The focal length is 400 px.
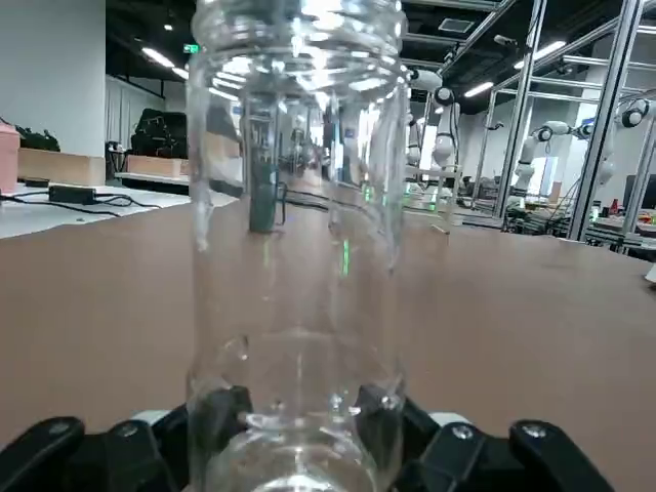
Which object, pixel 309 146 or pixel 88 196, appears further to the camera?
pixel 88 196

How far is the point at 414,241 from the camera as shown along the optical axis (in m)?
0.864

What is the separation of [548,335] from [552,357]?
0.178ft

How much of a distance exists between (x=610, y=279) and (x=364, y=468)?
76.6 cm

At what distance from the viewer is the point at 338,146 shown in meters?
0.080

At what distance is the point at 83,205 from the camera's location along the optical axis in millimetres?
861

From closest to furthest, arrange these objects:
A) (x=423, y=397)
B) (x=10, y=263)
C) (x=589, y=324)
(x=423, y=397) < (x=10, y=263) < (x=589, y=324)

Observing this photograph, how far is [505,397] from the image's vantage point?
0.820 feet

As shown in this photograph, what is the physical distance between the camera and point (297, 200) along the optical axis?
0.081 meters

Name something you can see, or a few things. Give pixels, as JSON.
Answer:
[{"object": "clear bottle", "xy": [298, 256]}]

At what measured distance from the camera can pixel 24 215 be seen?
660 millimetres

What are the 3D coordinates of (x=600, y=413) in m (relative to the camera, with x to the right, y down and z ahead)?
(0.167, 0.100, 0.243)

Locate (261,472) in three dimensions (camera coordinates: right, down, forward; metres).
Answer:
(-0.016, 0.051, 0.091)

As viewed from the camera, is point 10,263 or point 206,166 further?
point 10,263

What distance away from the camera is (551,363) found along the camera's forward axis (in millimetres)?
310

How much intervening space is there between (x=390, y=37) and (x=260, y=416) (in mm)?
86

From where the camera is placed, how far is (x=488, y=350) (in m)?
0.321

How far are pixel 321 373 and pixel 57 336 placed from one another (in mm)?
246
